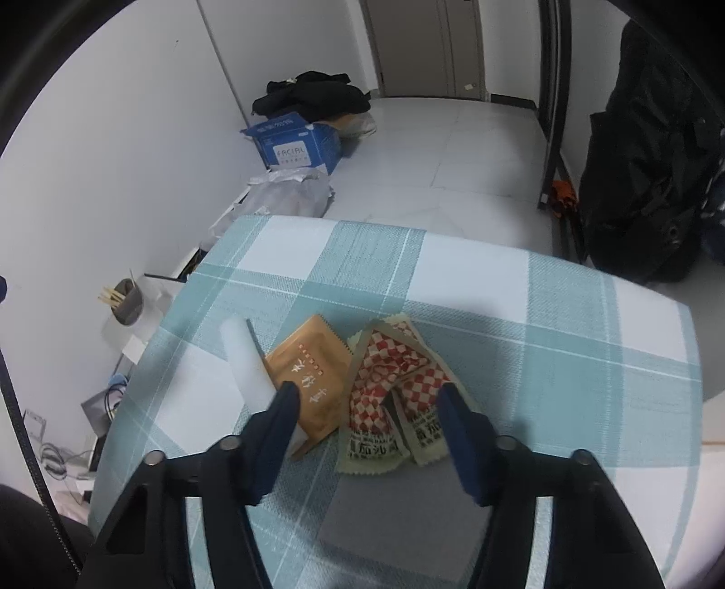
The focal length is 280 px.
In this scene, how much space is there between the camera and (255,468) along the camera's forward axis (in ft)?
0.213

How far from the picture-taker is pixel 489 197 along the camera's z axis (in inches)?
33.35

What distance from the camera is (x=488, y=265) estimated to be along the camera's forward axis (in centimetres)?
16.9

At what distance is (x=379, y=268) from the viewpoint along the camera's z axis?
183 mm

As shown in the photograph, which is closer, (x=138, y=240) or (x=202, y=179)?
(x=138, y=240)

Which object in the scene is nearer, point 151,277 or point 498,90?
point 151,277

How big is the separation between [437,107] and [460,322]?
1979 millimetres

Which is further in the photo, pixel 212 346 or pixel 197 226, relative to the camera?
pixel 197 226

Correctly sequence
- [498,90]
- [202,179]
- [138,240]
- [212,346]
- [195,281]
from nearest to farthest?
[212,346], [195,281], [138,240], [202,179], [498,90]

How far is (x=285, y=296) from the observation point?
187mm

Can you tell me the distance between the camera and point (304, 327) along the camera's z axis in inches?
6.56

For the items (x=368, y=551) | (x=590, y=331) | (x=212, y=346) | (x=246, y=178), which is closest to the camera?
(x=368, y=551)

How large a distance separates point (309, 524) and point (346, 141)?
61.80 inches

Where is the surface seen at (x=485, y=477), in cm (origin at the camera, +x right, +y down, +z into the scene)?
(3.2, 4.5, 6.3)

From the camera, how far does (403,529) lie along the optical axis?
102mm

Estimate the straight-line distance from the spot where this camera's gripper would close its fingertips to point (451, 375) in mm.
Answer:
39

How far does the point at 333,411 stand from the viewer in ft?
0.449

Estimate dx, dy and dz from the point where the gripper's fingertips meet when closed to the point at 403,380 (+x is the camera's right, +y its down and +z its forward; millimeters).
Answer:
(15, -5, 0)

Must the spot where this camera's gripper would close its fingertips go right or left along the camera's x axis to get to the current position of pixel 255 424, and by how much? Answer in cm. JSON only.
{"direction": "left", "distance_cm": 3.9}

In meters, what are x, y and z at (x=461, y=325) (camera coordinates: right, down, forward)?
(0.051, 0.006, 0.152)

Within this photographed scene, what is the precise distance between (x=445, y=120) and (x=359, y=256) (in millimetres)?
1618

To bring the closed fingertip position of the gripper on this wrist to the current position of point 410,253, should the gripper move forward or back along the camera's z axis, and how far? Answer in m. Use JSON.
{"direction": "forward", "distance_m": 0.056}

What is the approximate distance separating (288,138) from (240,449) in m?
1.177

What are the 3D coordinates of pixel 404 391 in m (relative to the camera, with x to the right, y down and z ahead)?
(0.016, 0.036, 0.128)

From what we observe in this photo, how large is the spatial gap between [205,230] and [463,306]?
1038 millimetres

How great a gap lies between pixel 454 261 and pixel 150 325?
2.419 ft

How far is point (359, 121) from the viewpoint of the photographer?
1214 mm
